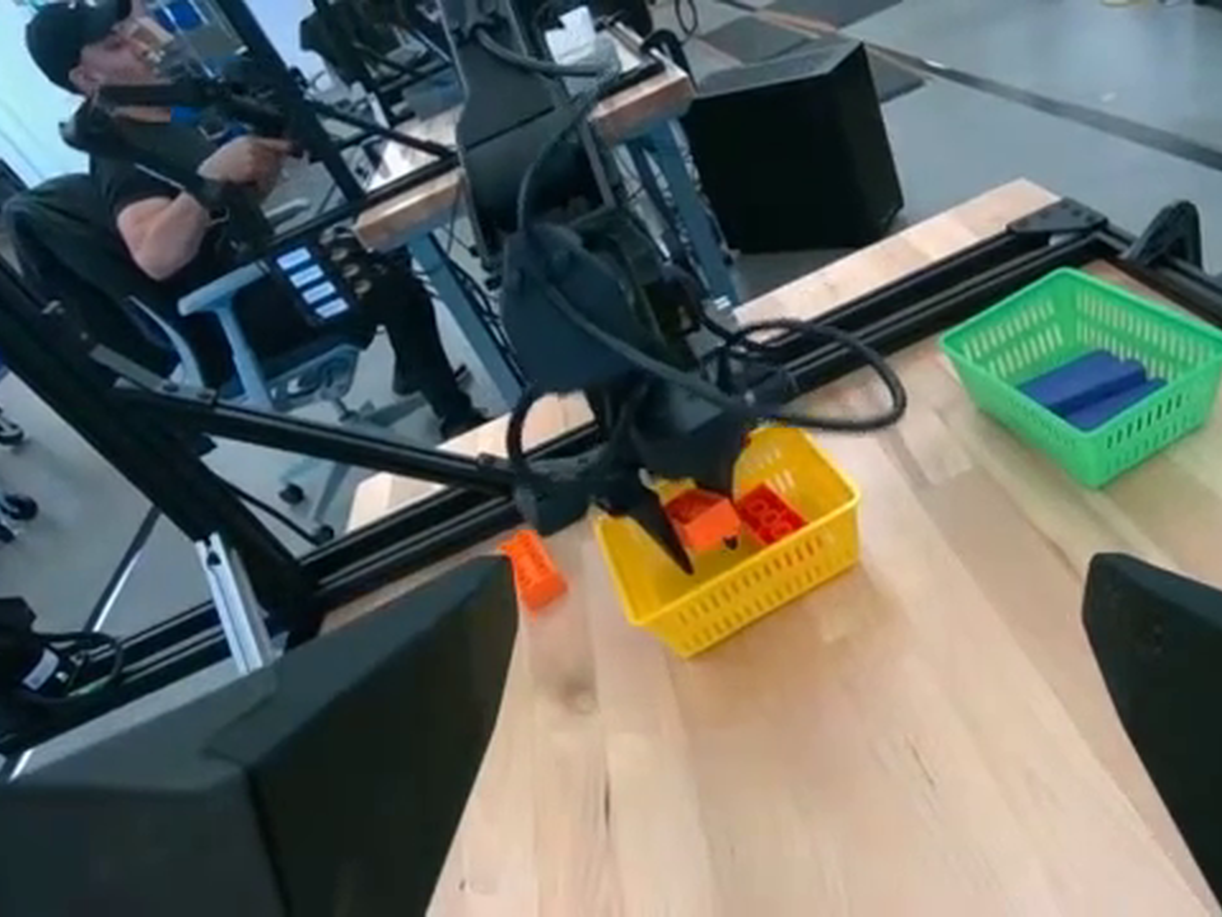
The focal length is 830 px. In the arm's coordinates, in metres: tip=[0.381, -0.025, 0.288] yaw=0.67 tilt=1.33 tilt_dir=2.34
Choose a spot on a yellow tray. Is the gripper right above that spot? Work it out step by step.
Yellow tray: at (698, 607)
Spot straight below the gripper: below the image
Error right in the image ≈ -0.131 m
Error up in the image ≈ 0.260 m
Image right, in the arm's axes = (cos(yaw), sin(yaw)) = (cos(0.67), sin(0.67)) = (0.784, 0.621)
Image up, in the arm's axes = (-sin(yaw), cos(yaw)) = (-0.621, 0.784)
Move = error right · image right + error up · image up = -0.131 · (0.784, 0.621) + 0.260 · (-0.621, 0.784) = (-0.264, 0.122) m
New position = tip + move = (0.381, -0.025) + (-0.264, 0.122) = (0.117, 0.097) m
Length of the move = √((-0.264)² + 0.122²) = 0.291 m
Lined up (within 0.02 m)? 0.291 ≥ 0.02, so no
